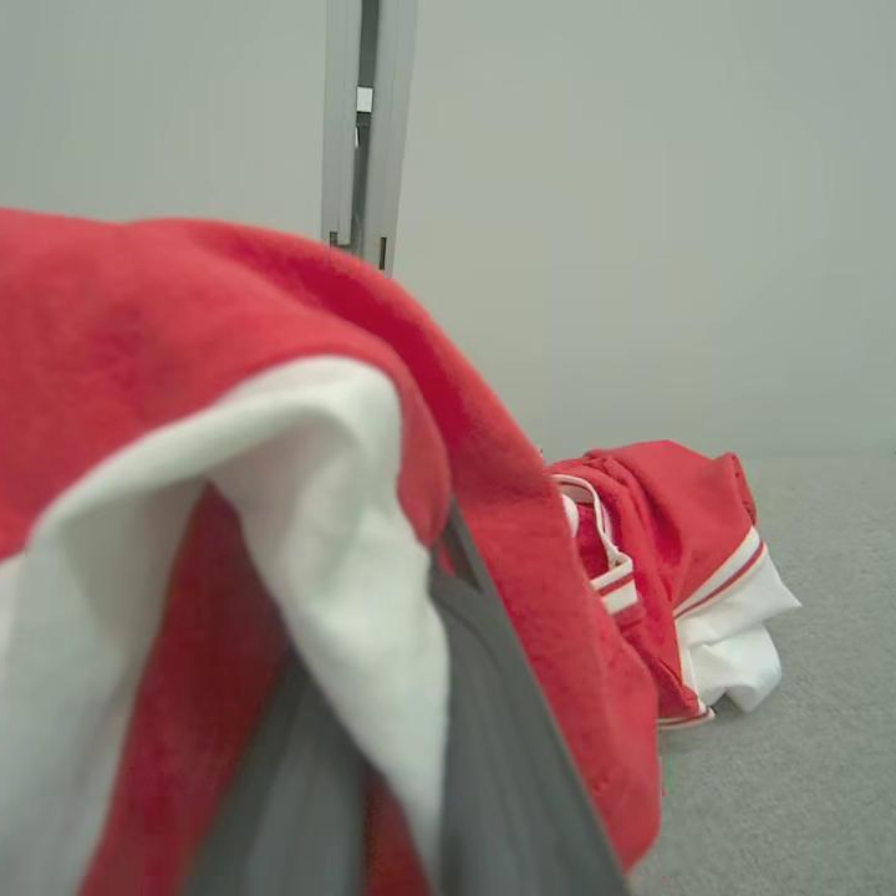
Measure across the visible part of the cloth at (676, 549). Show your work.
Physical size: about 14.2 cm
Edge pixels: (633, 446), (743, 710)
Apparent size = sqrt((743 - 633)^2 + (710 - 446)^2) = 286 px
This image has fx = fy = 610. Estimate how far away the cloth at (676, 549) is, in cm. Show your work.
Distance = focal length * physical size / apparent size = 610 * 14.2 / 286 = 30.3 cm
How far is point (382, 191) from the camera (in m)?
0.66
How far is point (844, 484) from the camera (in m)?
0.51
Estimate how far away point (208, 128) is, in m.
0.59
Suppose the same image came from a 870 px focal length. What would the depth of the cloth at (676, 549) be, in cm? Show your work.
Distance = focal length * physical size / apparent size = 870 * 14.2 / 286 = 43.2 cm
